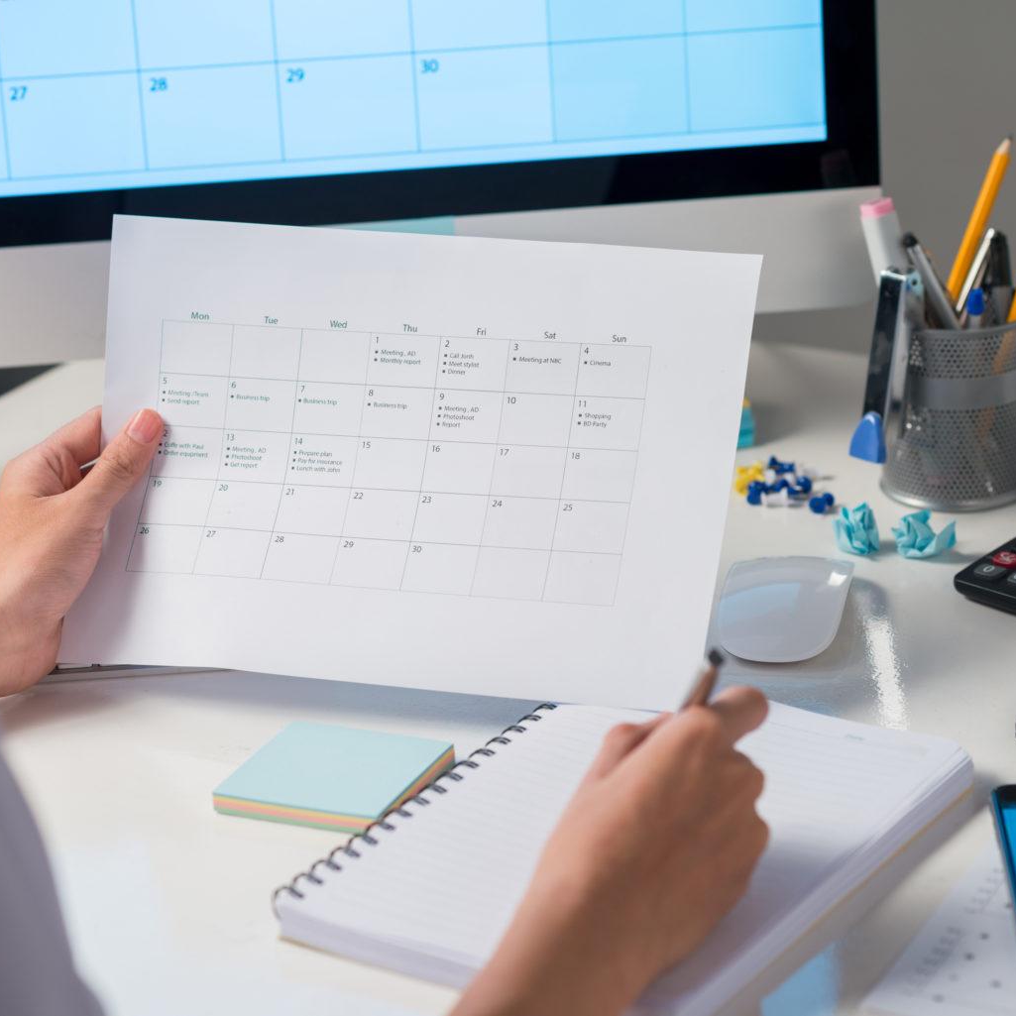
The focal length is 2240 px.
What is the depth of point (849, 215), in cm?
111.7
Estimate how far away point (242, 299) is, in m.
1.02
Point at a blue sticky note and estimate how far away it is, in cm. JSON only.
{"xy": [332, 777], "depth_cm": 91.6}
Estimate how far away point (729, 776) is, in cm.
82.0
